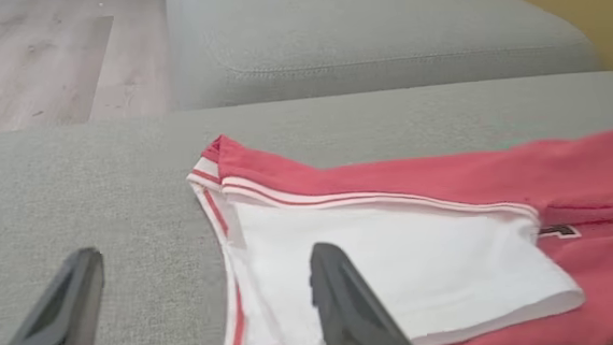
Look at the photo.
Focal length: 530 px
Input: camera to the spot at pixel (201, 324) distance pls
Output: 23.9cm
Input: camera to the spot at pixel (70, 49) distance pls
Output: 189.1cm
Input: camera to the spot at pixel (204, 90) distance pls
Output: 73.0cm
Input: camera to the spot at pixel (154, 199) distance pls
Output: 32.6cm
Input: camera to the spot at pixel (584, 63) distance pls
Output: 81.3cm
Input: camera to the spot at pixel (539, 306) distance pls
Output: 23.8cm
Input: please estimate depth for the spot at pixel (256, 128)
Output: 42.7cm
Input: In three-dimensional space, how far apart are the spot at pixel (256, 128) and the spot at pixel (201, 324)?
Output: 21.6cm
